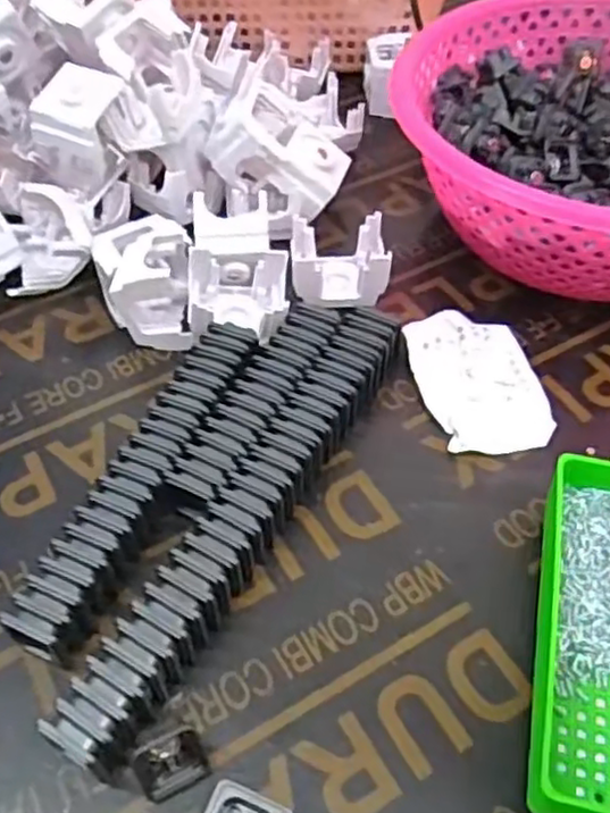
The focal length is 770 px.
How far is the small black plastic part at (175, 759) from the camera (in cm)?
29.5
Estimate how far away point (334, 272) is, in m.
0.445
